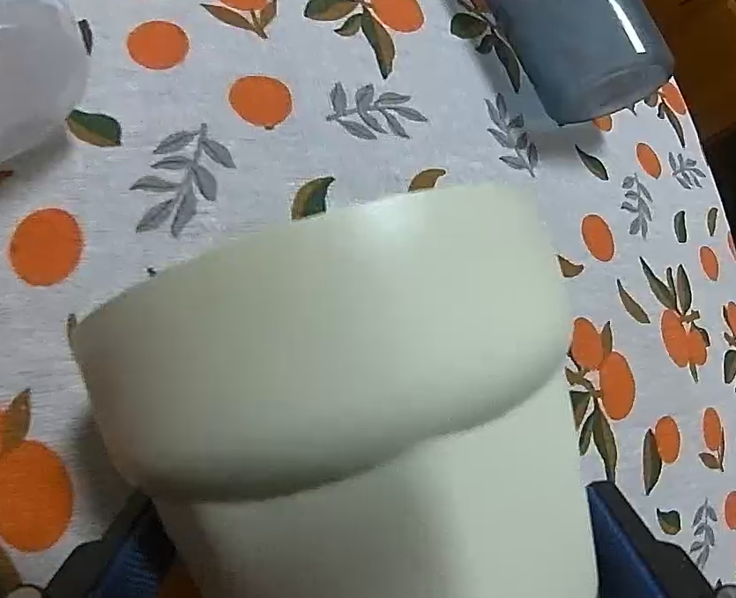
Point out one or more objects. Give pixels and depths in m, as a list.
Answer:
- cream plastic cup [375, 496]: 0.066 m
- grey-blue cup [560, 11]: 0.182 m

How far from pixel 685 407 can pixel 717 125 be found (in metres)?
1.222

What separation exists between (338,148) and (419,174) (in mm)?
30

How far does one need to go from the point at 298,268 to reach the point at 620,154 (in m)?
0.235

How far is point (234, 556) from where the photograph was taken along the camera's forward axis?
7.1 centimetres

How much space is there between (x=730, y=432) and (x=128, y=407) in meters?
0.283

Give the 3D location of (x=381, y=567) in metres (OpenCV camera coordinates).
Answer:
(0.002, 0.036, 0.066)

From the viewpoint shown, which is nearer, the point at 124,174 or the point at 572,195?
the point at 124,174

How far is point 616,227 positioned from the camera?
225 millimetres

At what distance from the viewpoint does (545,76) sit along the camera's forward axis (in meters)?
0.199

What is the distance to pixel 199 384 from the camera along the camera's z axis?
0.064 metres

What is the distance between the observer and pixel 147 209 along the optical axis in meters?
0.139

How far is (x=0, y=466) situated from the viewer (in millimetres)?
105

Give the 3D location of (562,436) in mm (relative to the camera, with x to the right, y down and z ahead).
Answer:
(31, 22, 81)

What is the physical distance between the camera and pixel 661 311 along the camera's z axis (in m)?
0.224

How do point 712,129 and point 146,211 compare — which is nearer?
point 146,211

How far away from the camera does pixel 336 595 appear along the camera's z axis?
6.7cm

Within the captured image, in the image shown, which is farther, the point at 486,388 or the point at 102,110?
the point at 102,110
